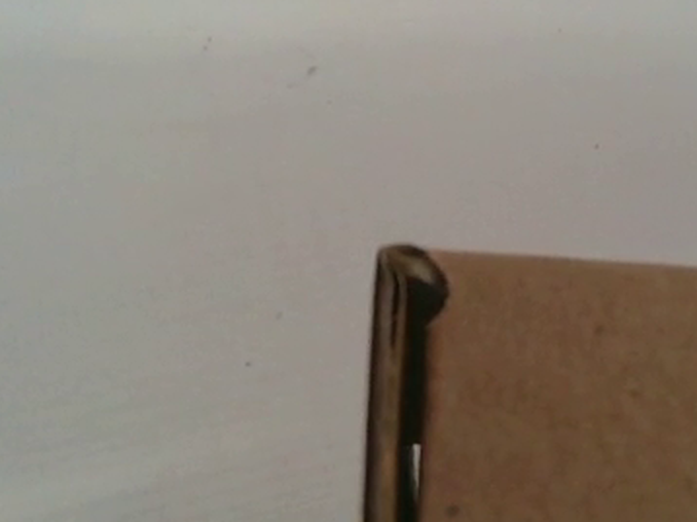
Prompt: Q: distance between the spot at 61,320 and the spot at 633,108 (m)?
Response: 0.241m

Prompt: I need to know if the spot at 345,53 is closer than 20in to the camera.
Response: yes

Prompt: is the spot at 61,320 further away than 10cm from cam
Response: yes

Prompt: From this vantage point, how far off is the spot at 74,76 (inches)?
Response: 10.6in

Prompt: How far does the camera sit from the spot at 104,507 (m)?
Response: 0.222m

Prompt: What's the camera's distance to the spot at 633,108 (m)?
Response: 0.321m

